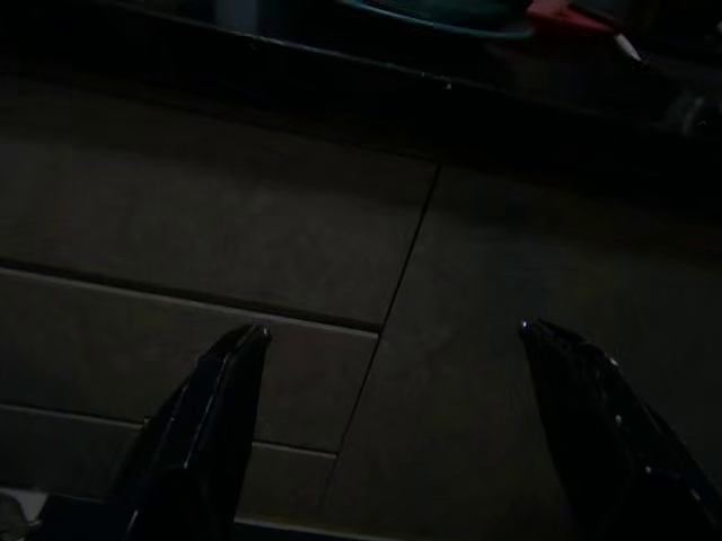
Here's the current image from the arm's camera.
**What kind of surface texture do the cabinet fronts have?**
Faintly mottled

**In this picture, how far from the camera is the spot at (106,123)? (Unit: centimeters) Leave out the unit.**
29.4

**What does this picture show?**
A very dark view of cabinet fronts with drawers below a dark countertop, with two dark gripper fingers reaching in from the bottom.

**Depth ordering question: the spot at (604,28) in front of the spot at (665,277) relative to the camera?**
no

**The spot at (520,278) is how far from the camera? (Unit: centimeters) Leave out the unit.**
36.3

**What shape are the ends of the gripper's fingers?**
Narrow and tapered

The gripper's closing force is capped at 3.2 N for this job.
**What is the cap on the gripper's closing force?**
3.2 N

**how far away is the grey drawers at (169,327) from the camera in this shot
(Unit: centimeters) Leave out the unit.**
42.0

